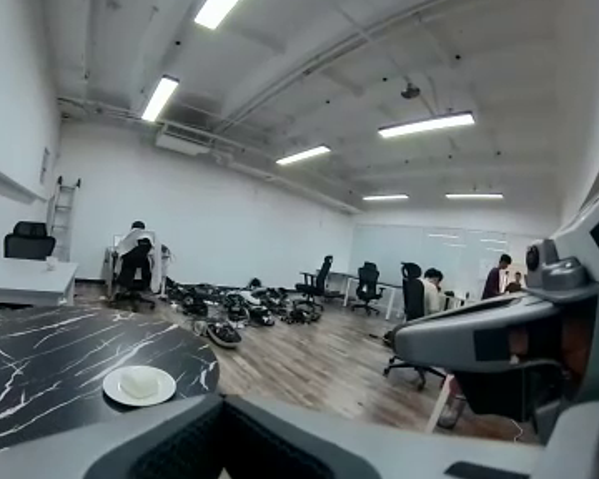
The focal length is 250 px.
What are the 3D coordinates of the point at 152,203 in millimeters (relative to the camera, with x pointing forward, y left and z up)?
(4143, 2672, 750)

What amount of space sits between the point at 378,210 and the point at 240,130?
4.069 meters

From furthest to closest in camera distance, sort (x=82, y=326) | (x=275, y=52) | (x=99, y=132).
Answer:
(x=99, y=132), (x=275, y=52), (x=82, y=326)

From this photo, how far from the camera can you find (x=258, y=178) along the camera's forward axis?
18.902ft

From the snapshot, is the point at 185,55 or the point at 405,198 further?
the point at 405,198

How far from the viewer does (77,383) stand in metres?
0.313

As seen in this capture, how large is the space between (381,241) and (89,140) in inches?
266.41

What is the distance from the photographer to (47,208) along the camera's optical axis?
9.346 ft

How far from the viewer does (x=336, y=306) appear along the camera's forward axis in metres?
5.873

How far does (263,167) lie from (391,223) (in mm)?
3503

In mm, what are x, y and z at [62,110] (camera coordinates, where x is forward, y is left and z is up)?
(2777, 3632, 2363)

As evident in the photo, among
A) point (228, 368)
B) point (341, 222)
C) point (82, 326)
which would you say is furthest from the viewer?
point (341, 222)

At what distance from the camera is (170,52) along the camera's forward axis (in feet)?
8.295

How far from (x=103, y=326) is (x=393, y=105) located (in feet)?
15.491

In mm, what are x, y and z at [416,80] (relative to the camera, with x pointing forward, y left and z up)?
(3355, -1724, 2201)

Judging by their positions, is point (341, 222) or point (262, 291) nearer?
point (262, 291)

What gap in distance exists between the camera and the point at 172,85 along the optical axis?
2491 mm

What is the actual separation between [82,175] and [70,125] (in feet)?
3.239

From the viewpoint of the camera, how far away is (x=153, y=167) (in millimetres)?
4192

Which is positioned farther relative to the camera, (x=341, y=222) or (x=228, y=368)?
(x=341, y=222)

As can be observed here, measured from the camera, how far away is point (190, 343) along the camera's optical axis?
2.235 ft

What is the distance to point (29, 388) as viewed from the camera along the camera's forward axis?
231 mm

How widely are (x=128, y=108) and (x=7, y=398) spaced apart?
4.738m
